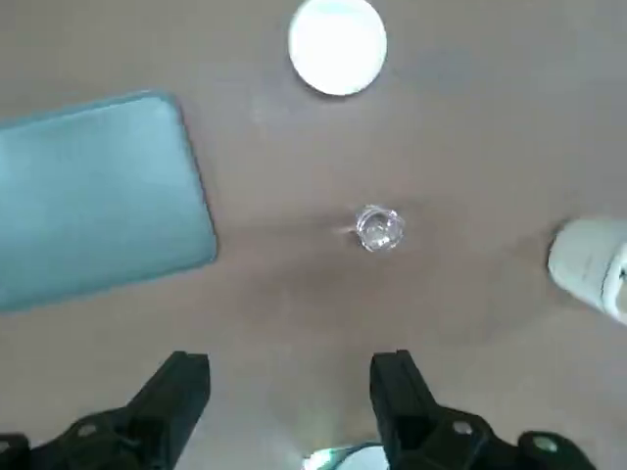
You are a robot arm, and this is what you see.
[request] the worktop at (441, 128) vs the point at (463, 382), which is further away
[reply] The point at (463, 382).
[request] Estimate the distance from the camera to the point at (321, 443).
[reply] About 660 mm.
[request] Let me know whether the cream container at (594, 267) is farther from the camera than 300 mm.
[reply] Yes.
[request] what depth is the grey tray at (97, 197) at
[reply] About 522 mm.
